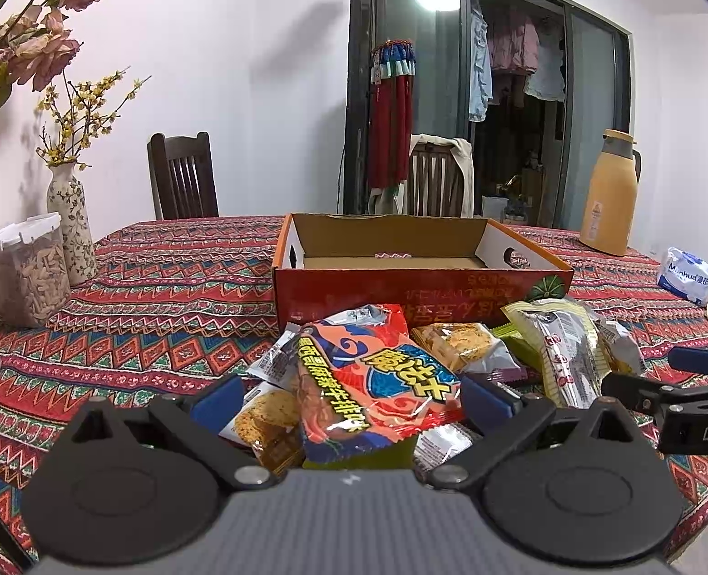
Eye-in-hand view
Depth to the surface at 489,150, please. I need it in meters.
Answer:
3.43 m
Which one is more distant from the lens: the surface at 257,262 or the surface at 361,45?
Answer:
the surface at 361,45
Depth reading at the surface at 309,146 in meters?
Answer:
1.86 m
